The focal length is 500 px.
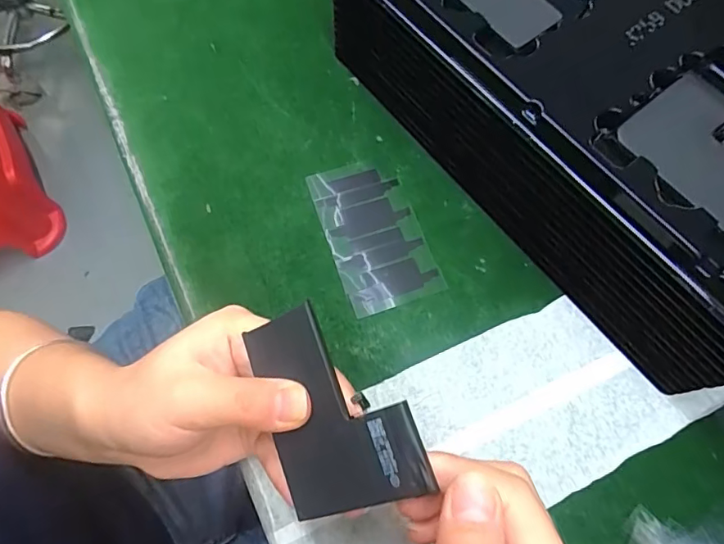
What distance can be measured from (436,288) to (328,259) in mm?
65

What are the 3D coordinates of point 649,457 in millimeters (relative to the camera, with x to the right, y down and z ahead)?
(149, 96, 260)

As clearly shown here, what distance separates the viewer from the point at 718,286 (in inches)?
8.08

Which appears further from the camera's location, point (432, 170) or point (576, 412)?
point (432, 170)

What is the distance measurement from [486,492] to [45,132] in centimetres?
153.3

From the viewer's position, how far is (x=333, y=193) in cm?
30.8

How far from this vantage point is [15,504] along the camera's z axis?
0.243 m

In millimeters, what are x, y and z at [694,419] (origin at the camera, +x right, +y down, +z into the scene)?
(177, 79, 267)

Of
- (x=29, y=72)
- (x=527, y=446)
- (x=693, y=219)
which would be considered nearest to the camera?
(x=693, y=219)

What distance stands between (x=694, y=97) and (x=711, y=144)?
27 mm

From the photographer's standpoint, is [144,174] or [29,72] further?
[29,72]

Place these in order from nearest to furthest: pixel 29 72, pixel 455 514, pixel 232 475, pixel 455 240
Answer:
pixel 455 514 → pixel 455 240 → pixel 232 475 → pixel 29 72

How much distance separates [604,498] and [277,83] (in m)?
0.309

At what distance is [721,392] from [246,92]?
0.331 meters

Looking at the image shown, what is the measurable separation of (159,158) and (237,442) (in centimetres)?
18.4

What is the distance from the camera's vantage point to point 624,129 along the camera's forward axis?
0.233m

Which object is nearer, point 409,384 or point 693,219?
point 693,219

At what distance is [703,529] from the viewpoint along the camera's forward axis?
0.250 m

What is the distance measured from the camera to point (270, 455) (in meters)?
0.215

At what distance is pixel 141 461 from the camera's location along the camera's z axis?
22.4 cm

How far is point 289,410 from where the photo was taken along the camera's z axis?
0.614 feet

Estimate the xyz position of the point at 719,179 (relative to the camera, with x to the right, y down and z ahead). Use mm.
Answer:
(159, -41, 224)

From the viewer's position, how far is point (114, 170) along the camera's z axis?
143.6cm
